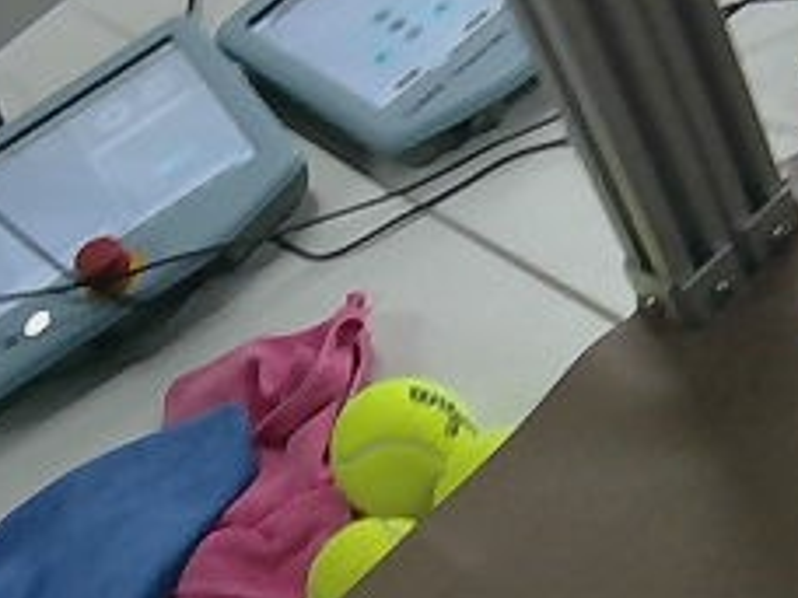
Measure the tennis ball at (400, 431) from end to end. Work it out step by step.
Physical span ≈ 6.5 cm
Edges: (357, 509), (429, 381)
Span in the image = √((429 − 357)² + (509 − 381)²) = 147 px
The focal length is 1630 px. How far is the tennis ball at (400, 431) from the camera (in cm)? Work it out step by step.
Distance = focal length × physical span ÷ span in the image = 1630 × 6.5 ÷ 147 = 72.1 cm
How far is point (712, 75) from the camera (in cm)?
58.5
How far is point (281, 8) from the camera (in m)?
1.085
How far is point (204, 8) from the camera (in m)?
1.162
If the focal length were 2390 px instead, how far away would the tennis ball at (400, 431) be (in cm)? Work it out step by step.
Distance = focal length × physical span ÷ span in the image = 2390 × 6.5 ÷ 147 = 105.7 cm
